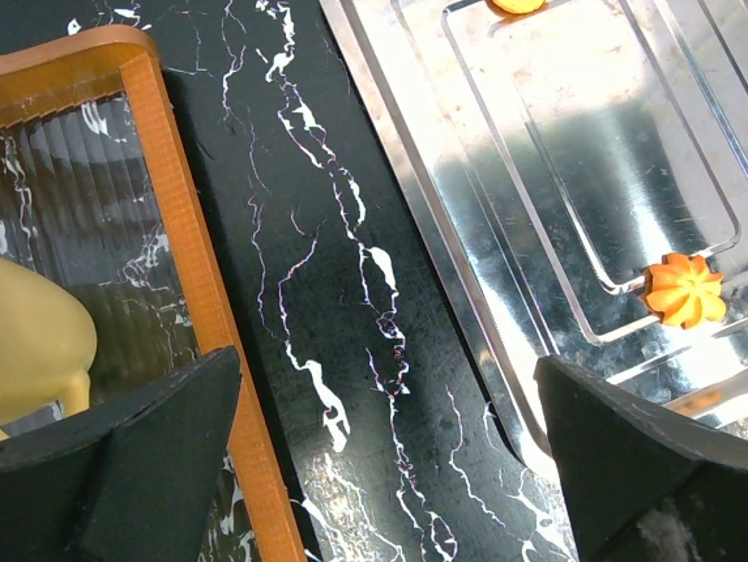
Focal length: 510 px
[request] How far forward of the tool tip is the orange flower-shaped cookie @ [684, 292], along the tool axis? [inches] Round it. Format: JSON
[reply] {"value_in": 4}
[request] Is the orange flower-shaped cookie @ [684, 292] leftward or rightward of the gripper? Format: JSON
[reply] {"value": "right"}
